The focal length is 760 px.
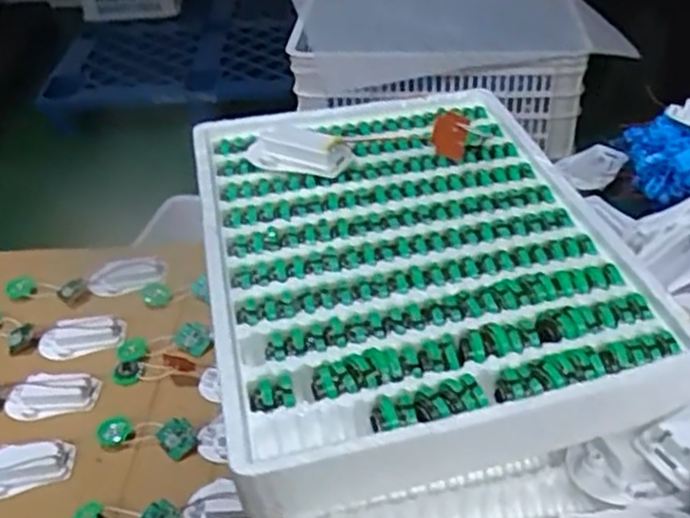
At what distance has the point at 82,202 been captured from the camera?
2.24 meters

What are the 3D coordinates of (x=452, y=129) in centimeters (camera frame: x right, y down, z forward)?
(7.8, -9.3, 54.4)

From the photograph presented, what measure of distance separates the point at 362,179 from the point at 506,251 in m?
0.13

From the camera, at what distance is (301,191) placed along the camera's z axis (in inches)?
21.42

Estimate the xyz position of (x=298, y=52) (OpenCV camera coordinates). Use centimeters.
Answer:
(-7.8, -35.3, 133.1)

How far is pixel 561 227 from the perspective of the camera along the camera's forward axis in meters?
0.48

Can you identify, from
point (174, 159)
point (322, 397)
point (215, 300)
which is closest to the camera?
point (322, 397)

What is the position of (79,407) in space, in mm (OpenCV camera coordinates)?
(-232, 131, 683)

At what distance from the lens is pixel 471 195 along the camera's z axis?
52.5cm

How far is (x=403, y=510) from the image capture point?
38.9 centimetres

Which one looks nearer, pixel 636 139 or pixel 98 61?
pixel 636 139

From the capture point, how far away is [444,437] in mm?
351

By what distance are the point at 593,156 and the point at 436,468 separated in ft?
1.44

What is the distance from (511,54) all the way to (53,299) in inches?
32.83

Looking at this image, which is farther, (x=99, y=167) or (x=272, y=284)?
(x=99, y=167)

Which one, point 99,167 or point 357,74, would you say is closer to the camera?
point 357,74

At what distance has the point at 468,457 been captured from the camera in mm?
357

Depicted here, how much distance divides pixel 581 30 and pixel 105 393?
3.554 feet

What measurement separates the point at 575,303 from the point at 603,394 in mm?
73

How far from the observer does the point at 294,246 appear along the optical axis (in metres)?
0.49

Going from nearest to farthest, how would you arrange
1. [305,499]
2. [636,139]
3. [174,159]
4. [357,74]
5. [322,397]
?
[305,499], [322,397], [636,139], [357,74], [174,159]

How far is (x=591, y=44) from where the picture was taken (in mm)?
1318

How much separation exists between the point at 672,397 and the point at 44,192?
212.8 centimetres
